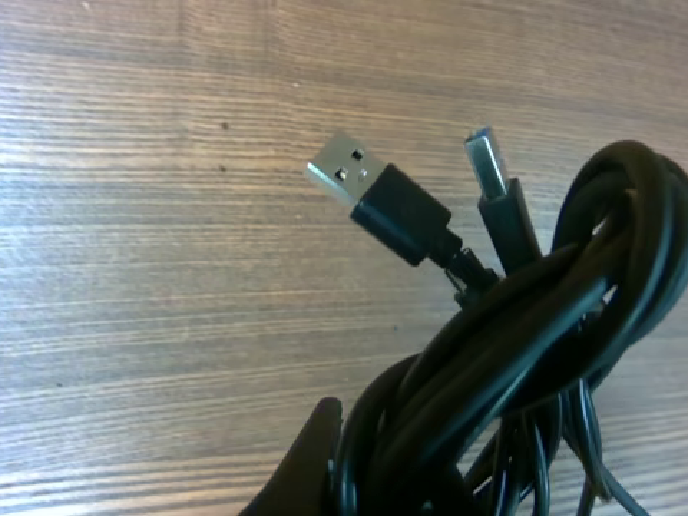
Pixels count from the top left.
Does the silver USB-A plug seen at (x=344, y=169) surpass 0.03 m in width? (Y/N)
N
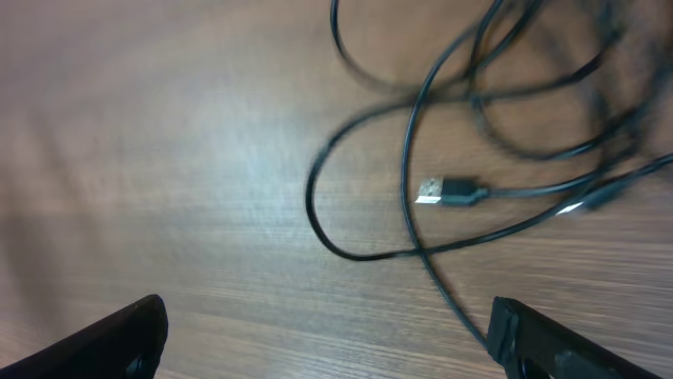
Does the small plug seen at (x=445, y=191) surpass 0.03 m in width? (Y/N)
N
